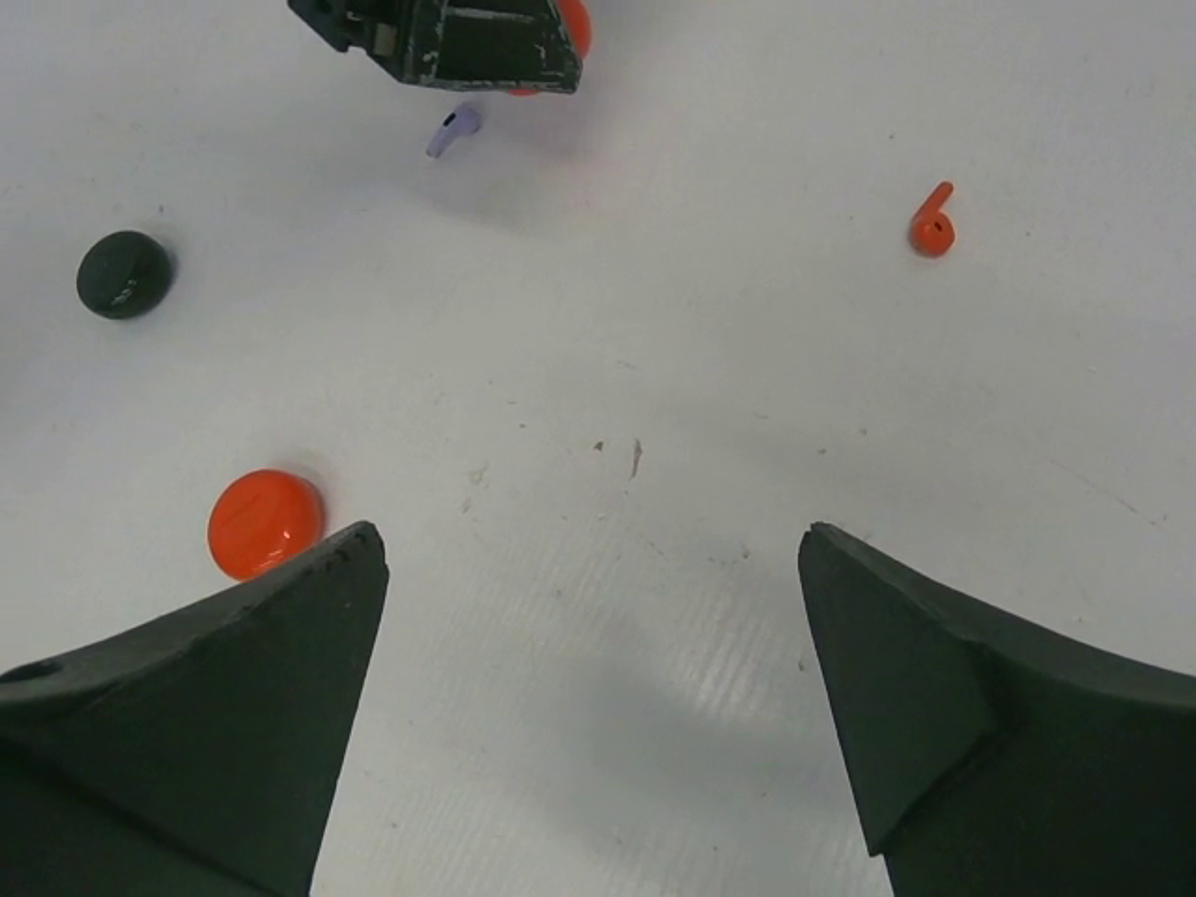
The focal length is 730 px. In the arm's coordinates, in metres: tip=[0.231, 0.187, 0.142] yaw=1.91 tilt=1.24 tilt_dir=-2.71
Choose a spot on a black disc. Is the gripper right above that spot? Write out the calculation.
Black disc: at (124, 271)
Going straight down, the gripper lands at: (688, 615)
Gap right in the image ~ -0.282 m
Gap up in the image ~ 0.179 m
Image right, in the arm's axes = (cos(yaw), sin(yaw)) = (cos(1.91), sin(1.91)) = (-0.333, 0.943)
Image up, in the arm's axes = (-sin(yaw), cos(yaw)) = (-0.943, -0.333)
Move = gap right * image right + gap up * image up = -0.282 * (-0.333, 0.943) + 0.179 * (-0.943, -0.333) = (-0.075, -0.326) m
New position = tip + move = (0.231, 0.187) + (-0.075, -0.326) = (0.156, -0.139) m
Length of the move = sqrt((-0.075)**2 + (-0.326)**2) = 0.335 m
Lined up (within 0.02 m)? 0.335 >= 0.02, so no
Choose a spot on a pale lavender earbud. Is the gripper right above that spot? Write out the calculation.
Pale lavender earbud: at (451, 126)
Going straight down, the gripper lands at: (688, 615)
Gap right in the image ~ -0.106 m
Gap up in the image ~ 0.238 m
Image right, in the arm's axes = (cos(yaw), sin(yaw)) = (cos(1.91), sin(1.91)) = (-0.333, 0.943)
Image up, in the arm's axes = (-sin(yaw), cos(yaw)) = (-0.943, -0.333)
Move = gap right * image right + gap up * image up = -0.106 * (-0.333, 0.943) + 0.238 * (-0.943, -0.333) = (-0.189, -0.179) m
New position = tip + move = (0.231, 0.187) + (-0.189, -0.179) = (0.042, 0.008) m
Length of the move = sqrt((-0.189)**2 + (-0.179)**2) = 0.260 m
Lined up (within 0.02 m)? 0.260 >= 0.02, so no
